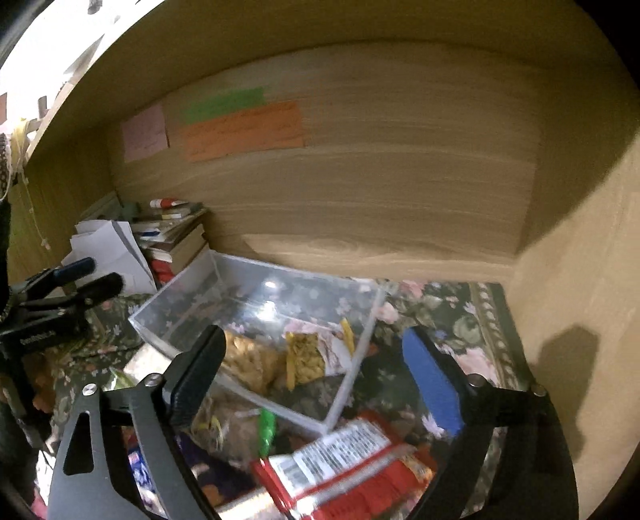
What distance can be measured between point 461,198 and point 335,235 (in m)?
0.18

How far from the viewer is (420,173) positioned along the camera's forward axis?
0.27 metres

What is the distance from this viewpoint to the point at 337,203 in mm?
326

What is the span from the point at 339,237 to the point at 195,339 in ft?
0.82

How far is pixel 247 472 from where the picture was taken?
0.13 metres

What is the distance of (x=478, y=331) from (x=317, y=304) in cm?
21.9

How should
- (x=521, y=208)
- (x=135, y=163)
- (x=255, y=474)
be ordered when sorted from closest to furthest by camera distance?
1. (x=255, y=474)
2. (x=521, y=208)
3. (x=135, y=163)

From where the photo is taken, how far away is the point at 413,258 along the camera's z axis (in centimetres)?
34.2

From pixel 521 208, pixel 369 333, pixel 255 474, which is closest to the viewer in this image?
pixel 255 474

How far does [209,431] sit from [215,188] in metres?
0.34

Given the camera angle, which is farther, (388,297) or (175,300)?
(388,297)

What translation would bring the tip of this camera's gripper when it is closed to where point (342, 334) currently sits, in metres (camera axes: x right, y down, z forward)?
(0.030, 0.037, 0.128)

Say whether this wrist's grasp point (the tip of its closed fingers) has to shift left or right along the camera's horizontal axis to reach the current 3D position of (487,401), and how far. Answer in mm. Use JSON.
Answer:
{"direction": "right", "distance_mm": 54}

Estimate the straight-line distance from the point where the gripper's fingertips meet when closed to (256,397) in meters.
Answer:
0.08

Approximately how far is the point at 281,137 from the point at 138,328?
0.960 ft

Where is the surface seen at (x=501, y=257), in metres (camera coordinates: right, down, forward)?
(0.279, -0.013, 0.290)

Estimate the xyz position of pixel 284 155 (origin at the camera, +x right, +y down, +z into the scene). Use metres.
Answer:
(-0.039, -0.146, 0.304)

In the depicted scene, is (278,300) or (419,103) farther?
(278,300)

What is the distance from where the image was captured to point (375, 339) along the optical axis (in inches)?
11.07

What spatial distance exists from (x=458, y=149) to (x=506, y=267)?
19.7 cm

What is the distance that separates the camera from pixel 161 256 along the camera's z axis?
34.2 centimetres

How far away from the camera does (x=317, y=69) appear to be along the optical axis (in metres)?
0.22

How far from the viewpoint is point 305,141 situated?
11.25 inches

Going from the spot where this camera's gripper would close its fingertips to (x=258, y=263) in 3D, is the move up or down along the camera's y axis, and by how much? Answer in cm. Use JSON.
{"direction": "up", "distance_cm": 3.9}

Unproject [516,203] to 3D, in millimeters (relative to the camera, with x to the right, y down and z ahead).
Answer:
(272, -84, 241)

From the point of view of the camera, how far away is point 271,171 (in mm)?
323

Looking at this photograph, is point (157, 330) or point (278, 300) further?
point (278, 300)
